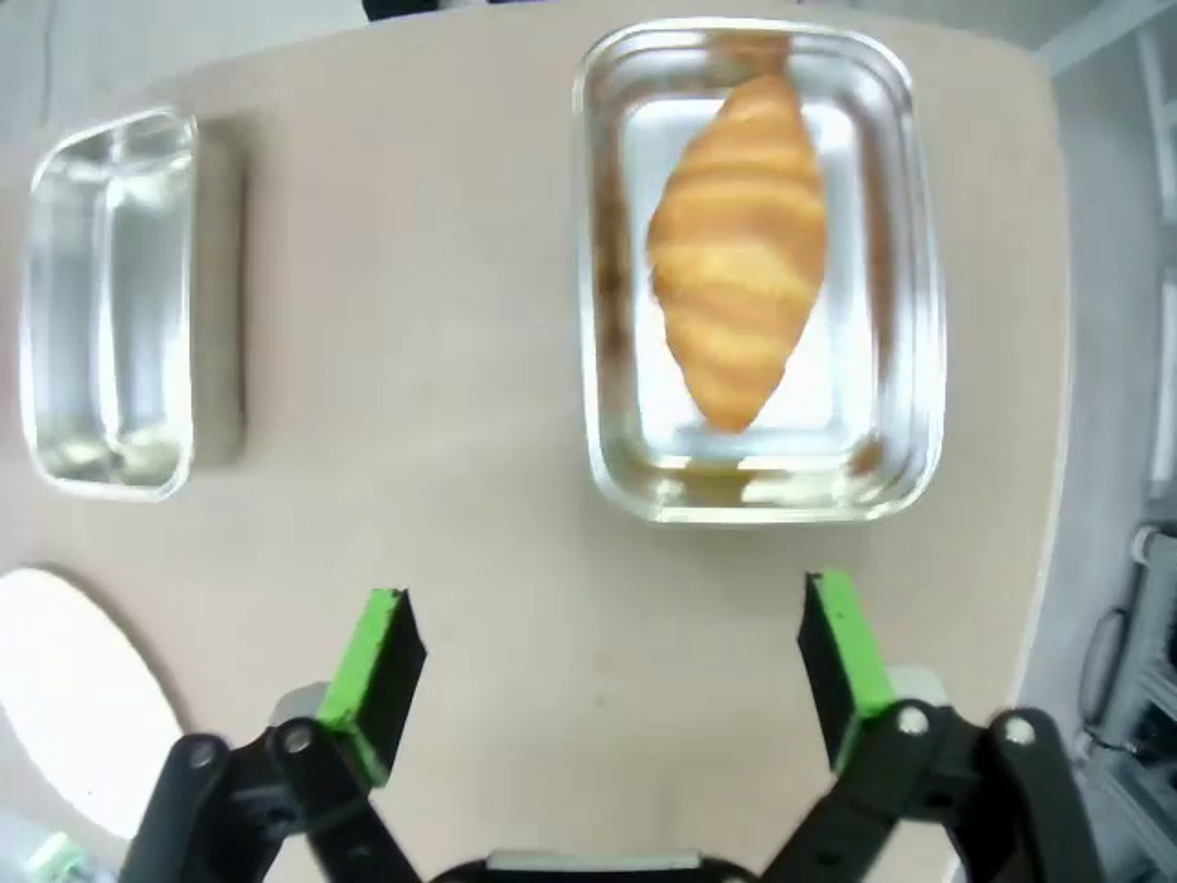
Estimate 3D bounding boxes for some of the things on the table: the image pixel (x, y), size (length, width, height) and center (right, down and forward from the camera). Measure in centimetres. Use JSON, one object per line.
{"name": "rectangular metal tray", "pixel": [129, 328], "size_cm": [18.4, 13.6, 5.3], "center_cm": [-23.1, -7.0, 27.4]}

